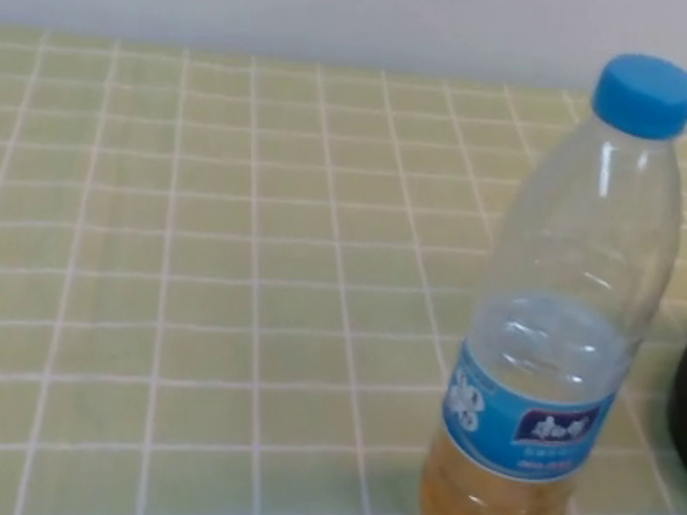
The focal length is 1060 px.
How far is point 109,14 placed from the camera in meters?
0.75

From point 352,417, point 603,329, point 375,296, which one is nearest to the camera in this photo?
point 603,329

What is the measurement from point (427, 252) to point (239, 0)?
0.853 feet

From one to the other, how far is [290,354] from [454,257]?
12.6 cm

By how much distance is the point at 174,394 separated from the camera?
49.2cm

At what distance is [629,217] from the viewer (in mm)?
345

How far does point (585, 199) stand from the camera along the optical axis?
1.132 feet

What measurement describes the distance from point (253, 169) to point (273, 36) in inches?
6.42

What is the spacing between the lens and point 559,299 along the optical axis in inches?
14.11

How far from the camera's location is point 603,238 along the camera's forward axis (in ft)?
1.14

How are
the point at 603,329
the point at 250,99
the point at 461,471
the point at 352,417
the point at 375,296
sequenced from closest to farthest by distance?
1. the point at 603,329
2. the point at 461,471
3. the point at 352,417
4. the point at 375,296
5. the point at 250,99

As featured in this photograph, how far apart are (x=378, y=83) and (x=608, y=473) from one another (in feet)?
1.19

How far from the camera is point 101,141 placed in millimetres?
649

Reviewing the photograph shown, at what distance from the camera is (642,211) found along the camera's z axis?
0.34 metres

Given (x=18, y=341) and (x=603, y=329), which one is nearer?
(x=603, y=329)

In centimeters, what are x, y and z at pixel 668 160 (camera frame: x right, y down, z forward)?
(10.6, -3.2, 34.0)

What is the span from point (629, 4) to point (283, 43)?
0.843 feet

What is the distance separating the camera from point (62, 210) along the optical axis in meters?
0.59

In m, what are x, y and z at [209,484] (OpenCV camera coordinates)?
(-0.056, 0.096, 0.455)

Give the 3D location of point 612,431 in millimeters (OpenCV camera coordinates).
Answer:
(129, 84, 506)

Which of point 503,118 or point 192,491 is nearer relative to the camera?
point 192,491

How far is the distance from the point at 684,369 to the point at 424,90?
1.043ft

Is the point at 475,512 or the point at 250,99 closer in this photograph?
the point at 475,512
